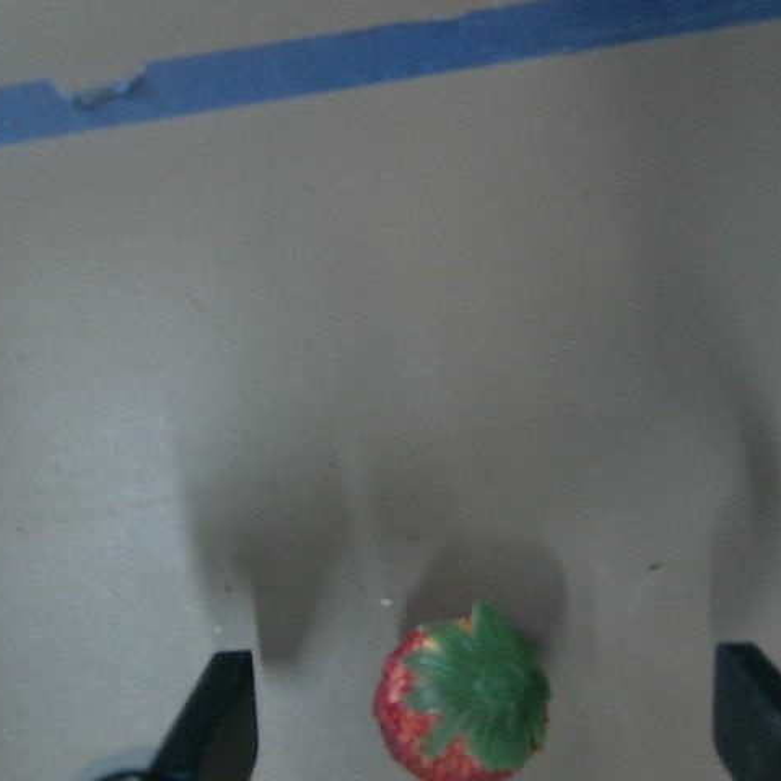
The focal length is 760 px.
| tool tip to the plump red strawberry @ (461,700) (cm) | 3.2 |
